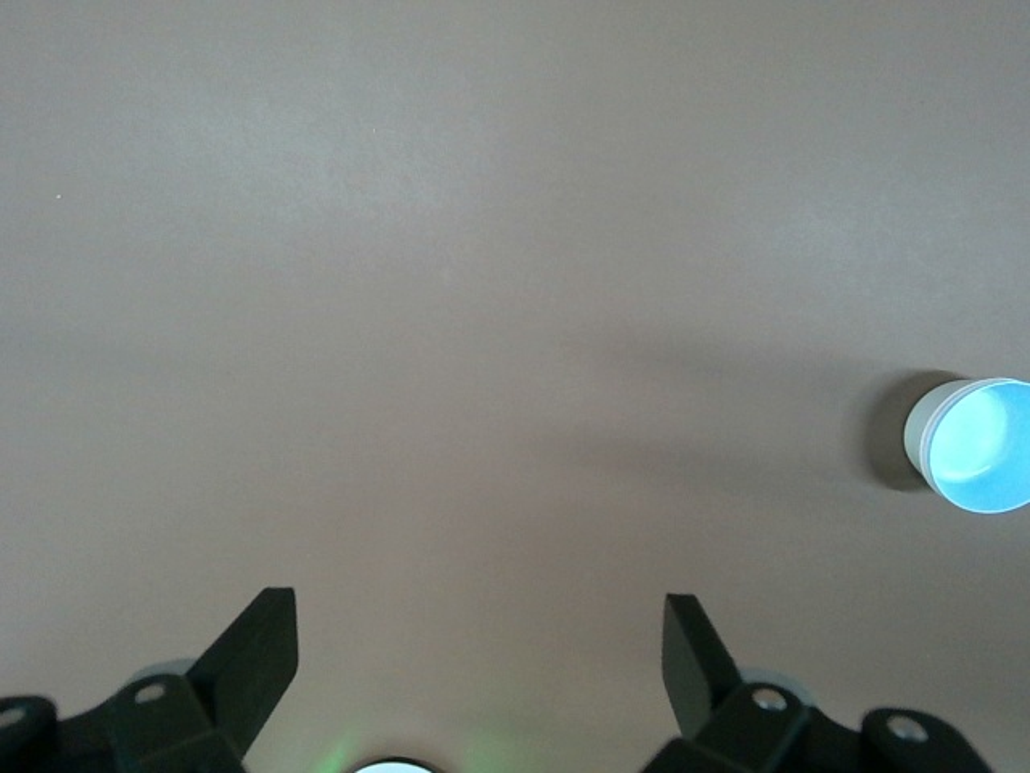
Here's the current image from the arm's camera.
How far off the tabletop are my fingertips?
41.9 cm.

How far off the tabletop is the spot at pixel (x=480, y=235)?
0.0 cm.

